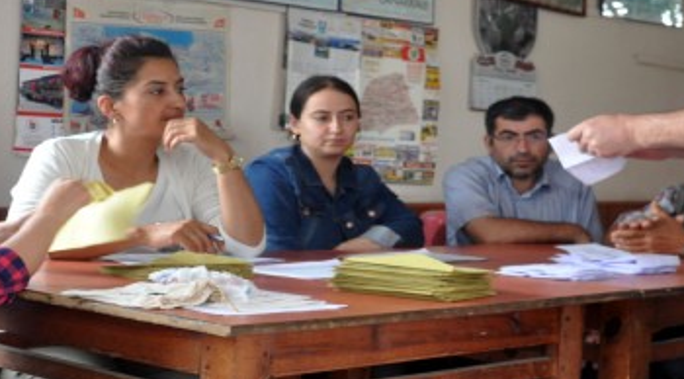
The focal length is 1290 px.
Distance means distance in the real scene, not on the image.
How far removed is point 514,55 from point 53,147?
10.0 feet

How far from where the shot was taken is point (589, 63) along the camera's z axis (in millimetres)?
6214

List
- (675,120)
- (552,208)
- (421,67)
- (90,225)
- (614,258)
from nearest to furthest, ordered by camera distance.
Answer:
1. (675,120)
2. (90,225)
3. (614,258)
4. (552,208)
5. (421,67)

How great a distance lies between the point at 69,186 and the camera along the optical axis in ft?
7.20

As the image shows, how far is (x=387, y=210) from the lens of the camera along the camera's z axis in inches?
155

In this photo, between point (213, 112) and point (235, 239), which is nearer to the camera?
point (235, 239)

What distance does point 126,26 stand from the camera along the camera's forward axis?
421cm

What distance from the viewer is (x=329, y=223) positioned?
378cm

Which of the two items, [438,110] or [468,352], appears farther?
[438,110]

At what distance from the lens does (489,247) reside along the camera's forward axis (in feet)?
12.0

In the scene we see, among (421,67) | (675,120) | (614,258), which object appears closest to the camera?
(675,120)

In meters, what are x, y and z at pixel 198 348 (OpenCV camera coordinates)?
(-0.22, 0.24, 1.95)

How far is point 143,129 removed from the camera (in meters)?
3.23

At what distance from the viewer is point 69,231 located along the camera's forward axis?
2.54 metres

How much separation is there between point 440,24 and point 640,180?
5.90 ft

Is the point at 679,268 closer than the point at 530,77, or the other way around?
the point at 679,268

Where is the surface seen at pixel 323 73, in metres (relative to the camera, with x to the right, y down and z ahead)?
(-0.07, -0.44, 4.90)

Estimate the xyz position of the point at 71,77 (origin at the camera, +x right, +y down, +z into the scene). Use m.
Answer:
(-0.73, -0.30, 3.47)

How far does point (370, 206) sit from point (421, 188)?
1.48 meters

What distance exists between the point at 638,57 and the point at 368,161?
208cm

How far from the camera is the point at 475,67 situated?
5.56 meters

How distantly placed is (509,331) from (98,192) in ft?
2.67

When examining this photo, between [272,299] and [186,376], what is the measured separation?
29.5 inches
